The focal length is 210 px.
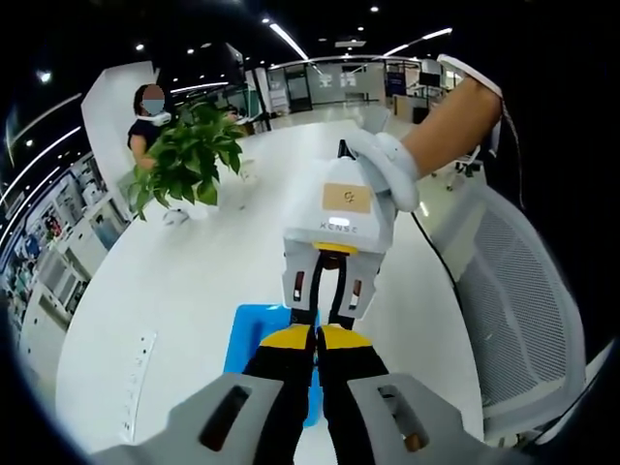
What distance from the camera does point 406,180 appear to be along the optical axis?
0.330 feet

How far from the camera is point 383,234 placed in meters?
0.11

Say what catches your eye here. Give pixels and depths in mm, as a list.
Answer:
- container (254,334): 286 mm

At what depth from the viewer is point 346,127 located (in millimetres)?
1242

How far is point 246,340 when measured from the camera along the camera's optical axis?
266 mm

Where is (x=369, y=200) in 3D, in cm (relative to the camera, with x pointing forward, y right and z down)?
(10.4, 2.9, -1.8)

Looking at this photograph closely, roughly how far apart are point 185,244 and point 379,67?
6.16 meters

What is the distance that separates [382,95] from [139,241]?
20.126ft

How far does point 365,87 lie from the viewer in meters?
4.53

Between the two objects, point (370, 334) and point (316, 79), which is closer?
point (370, 334)

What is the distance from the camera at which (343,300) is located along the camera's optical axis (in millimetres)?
164

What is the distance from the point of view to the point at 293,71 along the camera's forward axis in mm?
4522

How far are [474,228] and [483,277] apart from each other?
0.10 m

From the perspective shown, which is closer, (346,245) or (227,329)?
(346,245)

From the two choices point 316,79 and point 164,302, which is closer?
point 164,302

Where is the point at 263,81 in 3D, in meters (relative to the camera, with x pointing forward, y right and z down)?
(4.678, -1.489, -4.470)

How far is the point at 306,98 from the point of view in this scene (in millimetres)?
5073

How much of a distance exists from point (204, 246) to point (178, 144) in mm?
283
